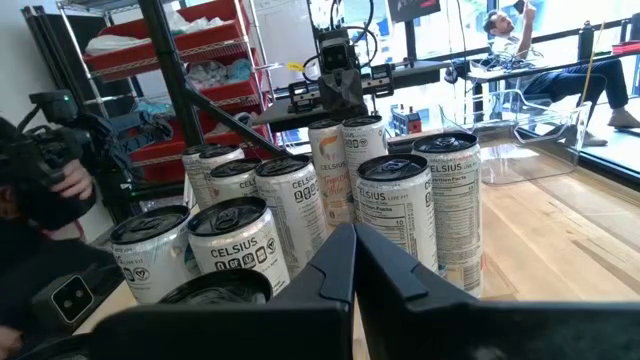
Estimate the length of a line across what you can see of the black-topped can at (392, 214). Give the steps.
Real span ≈ 5.4 cm
Endpoints: (361, 217), (433, 211)
Span in pixels = √((433 − 361)² + (217 − 211)²) = 72 px
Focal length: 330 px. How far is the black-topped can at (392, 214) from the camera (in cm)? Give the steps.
Depth = focal length × real span ÷ span in pixels = 330 × 5.4 ÷ 72 = 24.8 cm
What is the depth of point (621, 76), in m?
2.85
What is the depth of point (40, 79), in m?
3.05
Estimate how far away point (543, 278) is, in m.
0.32
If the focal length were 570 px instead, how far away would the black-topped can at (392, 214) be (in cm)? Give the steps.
Depth = focal length × real span ÷ span in pixels = 570 × 5.4 ÷ 72 = 42.8 cm
